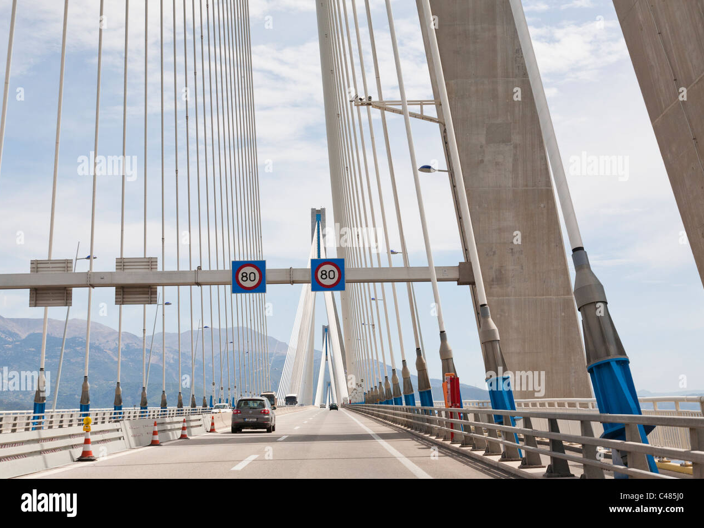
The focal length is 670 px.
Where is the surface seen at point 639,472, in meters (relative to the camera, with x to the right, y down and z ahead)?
(2.59, 1.88, 6.06)

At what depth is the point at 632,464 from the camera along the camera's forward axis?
635 cm

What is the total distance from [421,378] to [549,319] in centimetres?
562

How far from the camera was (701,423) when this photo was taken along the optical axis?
202 inches

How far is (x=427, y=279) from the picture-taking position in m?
25.8

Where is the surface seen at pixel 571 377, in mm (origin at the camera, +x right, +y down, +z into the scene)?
(7861, 4058, 24074)

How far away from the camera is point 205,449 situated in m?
16.3

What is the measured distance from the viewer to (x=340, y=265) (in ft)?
87.6

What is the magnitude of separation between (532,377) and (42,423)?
768 inches

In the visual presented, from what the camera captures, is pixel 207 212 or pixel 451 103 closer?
pixel 451 103

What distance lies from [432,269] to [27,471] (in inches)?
519

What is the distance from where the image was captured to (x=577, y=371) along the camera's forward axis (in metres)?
24.2

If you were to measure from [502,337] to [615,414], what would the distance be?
697 inches

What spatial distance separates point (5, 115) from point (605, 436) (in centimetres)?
2948

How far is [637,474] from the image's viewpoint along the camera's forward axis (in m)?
6.09

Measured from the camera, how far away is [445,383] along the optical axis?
1776cm

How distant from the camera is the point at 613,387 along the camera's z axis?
7428 mm

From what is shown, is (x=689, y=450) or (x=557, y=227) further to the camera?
(x=557, y=227)

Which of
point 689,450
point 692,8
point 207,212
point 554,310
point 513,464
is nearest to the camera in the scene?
point 689,450

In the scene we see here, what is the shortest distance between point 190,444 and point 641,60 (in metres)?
14.9

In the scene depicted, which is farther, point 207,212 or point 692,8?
point 207,212

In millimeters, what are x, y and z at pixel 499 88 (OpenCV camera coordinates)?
(5544, -6612, 25310)

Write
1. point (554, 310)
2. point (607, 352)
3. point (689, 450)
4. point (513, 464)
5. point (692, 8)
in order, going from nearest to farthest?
point (689, 450) → point (607, 352) → point (513, 464) → point (692, 8) → point (554, 310)
